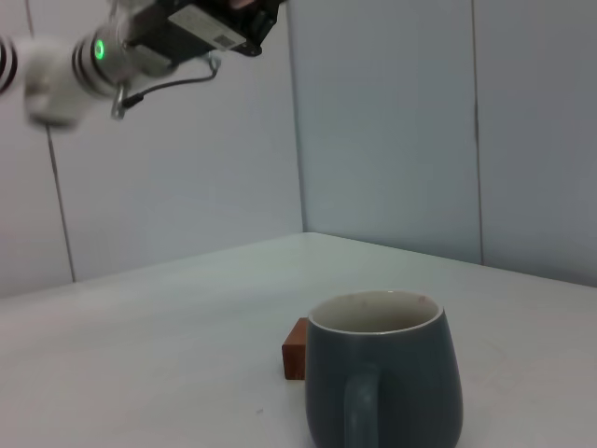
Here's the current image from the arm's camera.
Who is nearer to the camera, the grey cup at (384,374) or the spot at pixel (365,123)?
Checking the grey cup at (384,374) against the spot at pixel (365,123), the one with less depth is the grey cup at (384,374).
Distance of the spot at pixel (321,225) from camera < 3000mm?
Yes
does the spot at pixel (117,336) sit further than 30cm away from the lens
Yes
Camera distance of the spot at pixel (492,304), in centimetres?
The spot at pixel (492,304) appears at a camera distance of 59.2cm.
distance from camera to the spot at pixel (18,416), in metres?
The distance between the lens and the spot at pixel (18,416) is 0.436m.
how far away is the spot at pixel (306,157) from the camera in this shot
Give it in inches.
In camera coordinates, the spot at pixel (306,157) has a depth of 40.2in.
